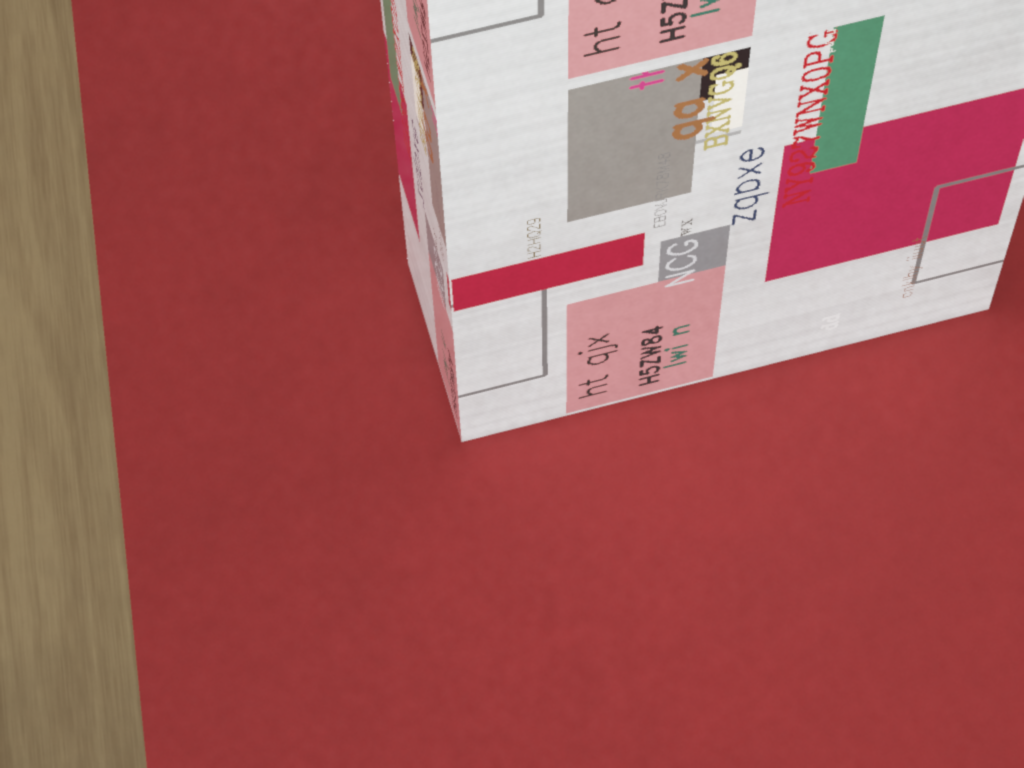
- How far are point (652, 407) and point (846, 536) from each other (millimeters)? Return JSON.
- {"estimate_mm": 39}
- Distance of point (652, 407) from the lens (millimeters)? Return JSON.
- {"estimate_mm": 397}
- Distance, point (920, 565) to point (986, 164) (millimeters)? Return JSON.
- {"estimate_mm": 66}
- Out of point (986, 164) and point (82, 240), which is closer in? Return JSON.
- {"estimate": "point (986, 164)"}
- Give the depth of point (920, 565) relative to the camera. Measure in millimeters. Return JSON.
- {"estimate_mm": 382}
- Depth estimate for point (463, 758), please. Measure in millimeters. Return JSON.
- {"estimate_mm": 368}
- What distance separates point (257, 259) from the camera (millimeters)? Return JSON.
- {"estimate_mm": 412}
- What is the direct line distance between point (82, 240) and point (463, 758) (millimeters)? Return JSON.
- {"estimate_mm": 1286}
